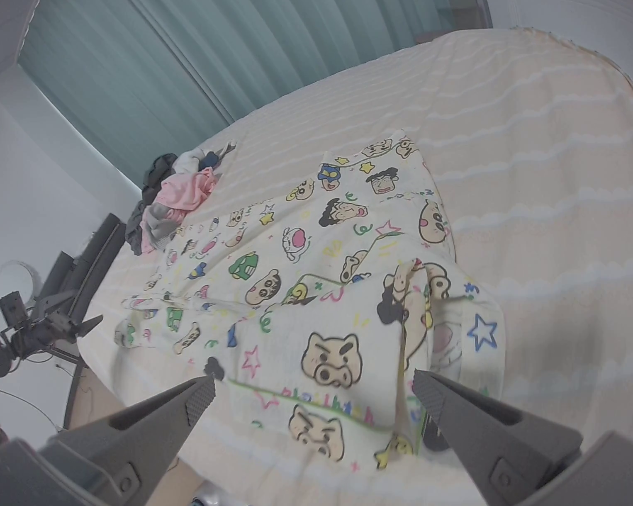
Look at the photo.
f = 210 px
Which object, the surface at 346,194 or the surface at 339,240, has more distance to the camera?
The surface at 346,194
How much further from the lens than the surface at 403,408 is the surface at 154,268? [cm]
37.2 cm
quick check: the surface at 126,146 or the surface at 237,404 closer to cam?
The surface at 237,404
What distance is there between the surface at 403,408 and the surface at 237,404? [cm]
14.5 cm
Report the depth value at the surface at 127,182. [cm]
192.1 cm
Measure how far the surface at 339,240 and the surface at 154,268 are from each other. [cm]
51.3 cm
Estimate, in the real 3D scene, the distance from the surface at 127,182 to the surface at 346,194. [cm]
285.8 cm
